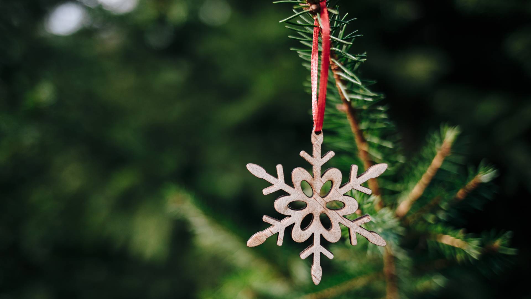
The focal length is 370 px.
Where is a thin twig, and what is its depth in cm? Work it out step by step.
Pixel: (372, 182)
Endpoints: (334, 56), (396, 297)
Size in pixels = √((396 - 334)² + (297 - 56)²) = 249 px
Real size ≈ 14.3 cm
Distance = focal length · real size / size in pixels = 370 · 14.3 / 249 = 21.2 cm
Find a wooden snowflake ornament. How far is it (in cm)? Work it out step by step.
Pixel: (316, 205)
Endpoints: (247, 241), (386, 168)
Size in pixels = √((386 - 247)² + (241 - 168)²) = 157 px
Real size ≈ 7.8 cm
Distance = focal length · real size / size in pixels = 370 · 7.8 / 157 = 18.4 cm
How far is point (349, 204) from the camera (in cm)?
18.4
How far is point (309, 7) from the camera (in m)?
0.171
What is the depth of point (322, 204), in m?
0.185
